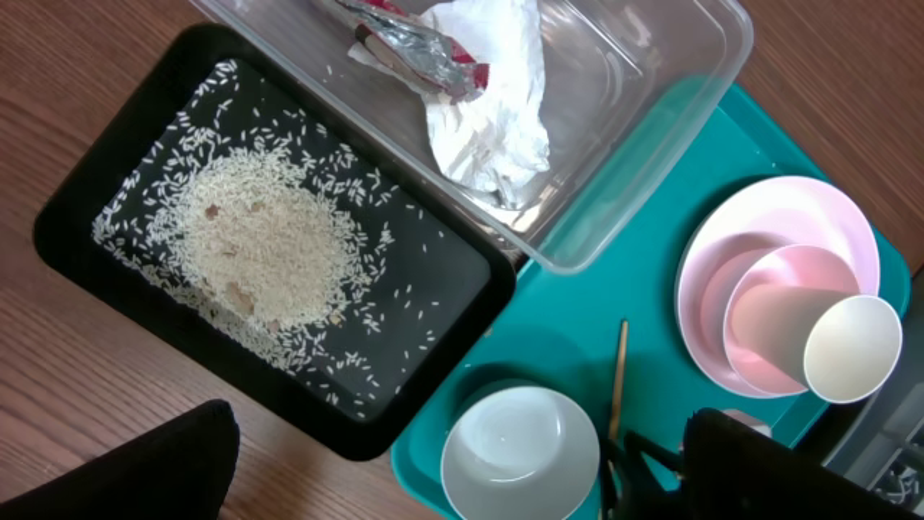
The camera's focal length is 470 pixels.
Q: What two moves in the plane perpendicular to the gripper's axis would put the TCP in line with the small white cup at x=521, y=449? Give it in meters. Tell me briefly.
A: It's 0.049 meters right and 0.239 meters down.
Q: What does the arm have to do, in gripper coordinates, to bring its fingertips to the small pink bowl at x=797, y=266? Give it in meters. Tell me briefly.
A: Shift 0.262 meters right, 0.092 meters down and 0.256 meters forward.
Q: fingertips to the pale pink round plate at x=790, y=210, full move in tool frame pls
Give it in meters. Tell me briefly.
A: Go 0.272 meters right, 0.060 meters down and 0.297 meters forward.
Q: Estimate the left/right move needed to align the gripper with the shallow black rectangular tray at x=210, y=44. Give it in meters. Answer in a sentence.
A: Measured sideways from the fingers, the position of the shallow black rectangular tray at x=210, y=44 is 0.172 meters left.
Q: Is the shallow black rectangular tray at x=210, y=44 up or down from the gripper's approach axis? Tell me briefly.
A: Go up.
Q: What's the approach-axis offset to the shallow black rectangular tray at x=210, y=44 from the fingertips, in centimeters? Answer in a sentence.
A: In the gripper's forward direction, the gap from the tips to the shallow black rectangular tray at x=210, y=44 measures 27.7 centimeters.
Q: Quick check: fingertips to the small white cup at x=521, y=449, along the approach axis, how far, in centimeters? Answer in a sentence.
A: Moving straight along its axis, the tool tip reaches the level of the small white cup at x=521, y=449 after 21.0 centimeters.
